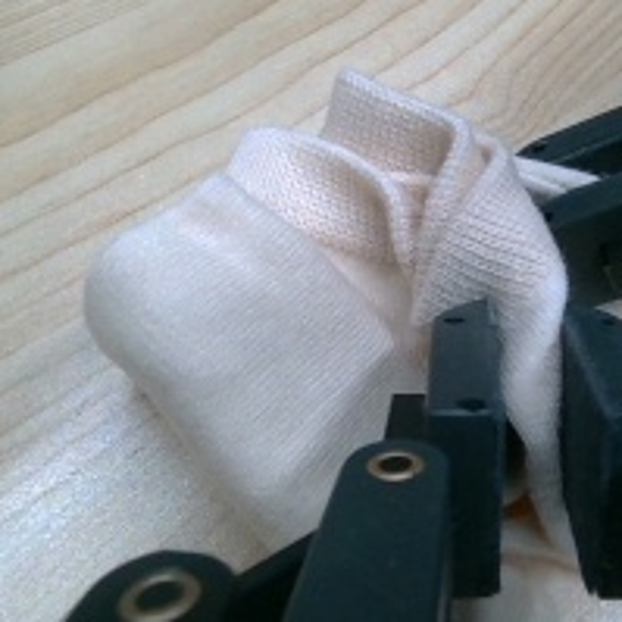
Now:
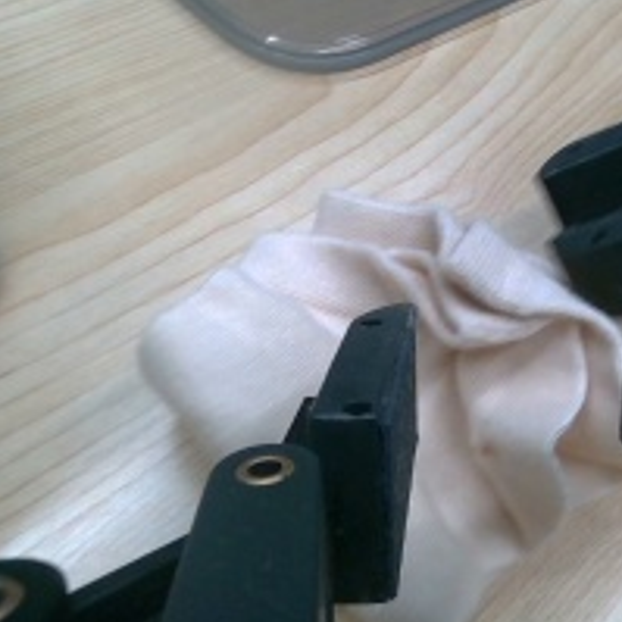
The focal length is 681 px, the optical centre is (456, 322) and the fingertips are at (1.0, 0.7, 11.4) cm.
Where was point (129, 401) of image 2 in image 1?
[56, 373]
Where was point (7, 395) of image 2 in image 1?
out of view
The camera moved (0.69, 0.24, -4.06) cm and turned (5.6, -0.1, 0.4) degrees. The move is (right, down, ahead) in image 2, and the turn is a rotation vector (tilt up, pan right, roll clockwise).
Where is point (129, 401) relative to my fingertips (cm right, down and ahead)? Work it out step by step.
In image 1: (56, 373)
Lens distortion: small
Without the rotation = (56, 373) rotated by (-5.6, 0.1, -0.4) degrees = (53, 443)
Shift in x = 53 - 129 = -76 px
Pixels from centre = 53 - 456 = -403 px
Depth = (focal length × move right - pixels from centre × move ahead) / shift = (681 × 0.69 - (-403) × (-4.06)) / (-76) = (469.89 - 1636.18) / (-76) = -1166.29 / (-76) = 15.3 cm
Right of the camera = (x - centre x) × depth / focal length = (129 - 456) × 15.3 / 681 = -7.3 cm
Down from the camera = (y - centre y) × depth / focal length = (401 - 322) × 15.3 / 681 = 1.8 cm
Offset = (right, down, depth) - fingertips = (-7.3, 1.8, 15.3) - (1.0, 0.7, 11.4) = (-8.3, 1.1, 3.9) cm
Would the fingertips close on that exact spot? no
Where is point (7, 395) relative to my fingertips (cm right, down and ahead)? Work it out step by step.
In image 1: out of view, so can't triangulate
Depth ≈ 14.8 cm
Right of the camera = (x - centre x) × depth / focal length = (7 - 456) × 14.8 / 681 = -9.8 cm
Down from the camera = (y - centre y) × depth / focal length = (395 - 322) × 14.8 / 681 = 1.6 cm
Offset = (right, down, depth) - fingertips = (-9.8, 1.6, 14.8) - (1.0, 0.7, 11.4) = (-10.8, 0.9, 3.4) cm
Would the fingertips close on that exact spot? no
